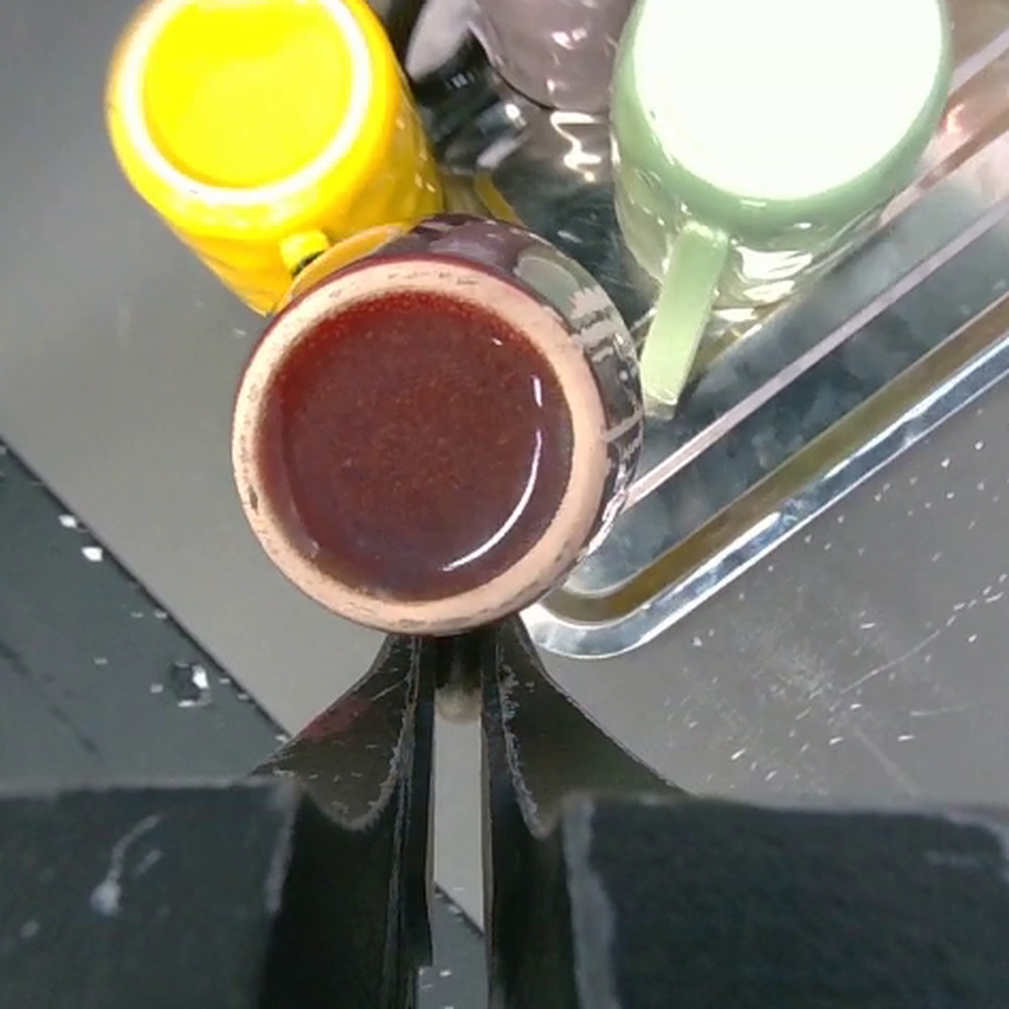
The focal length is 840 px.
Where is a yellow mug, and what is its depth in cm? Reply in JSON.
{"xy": [262, 113], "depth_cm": 22.7}
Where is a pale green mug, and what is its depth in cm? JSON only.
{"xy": [778, 109], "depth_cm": 20.4}
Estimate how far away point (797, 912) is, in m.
0.03
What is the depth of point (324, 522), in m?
0.09
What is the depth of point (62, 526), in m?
0.34
